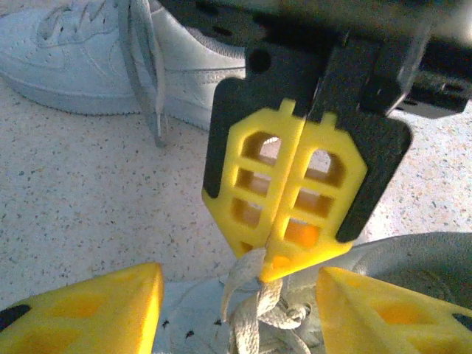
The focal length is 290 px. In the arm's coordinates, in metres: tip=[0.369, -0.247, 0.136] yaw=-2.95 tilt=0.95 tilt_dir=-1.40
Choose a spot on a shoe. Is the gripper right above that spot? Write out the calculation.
Shoe: at (84, 59)
Spot straight below the gripper: (239, 282)
Gap right in the picture ~ -0.117 m
Gap up in the picture ~ 0.163 m
Picture right, in the arm's axes = (cos(yaw), sin(yaw)) = (cos(-2.95), sin(-2.95)) = (-0.982, -0.190)
Picture up, in the arm's axes = (-sin(yaw), cos(yaw)) = (0.190, -0.982)
Move = gap right * picture right + gap up * picture up = -0.117 * (-0.982, -0.190) + 0.163 * (0.190, -0.982) = (0.146, -0.138) m
Target = tip + move = (0.369, -0.247) + (0.146, -0.138) = (0.515, -0.385) m
Distance to move = sqrt(0.146**2 + (-0.138)**2) = 0.201 m
Lined up (within 0.02 m)? 0.201 >= 0.02, so no
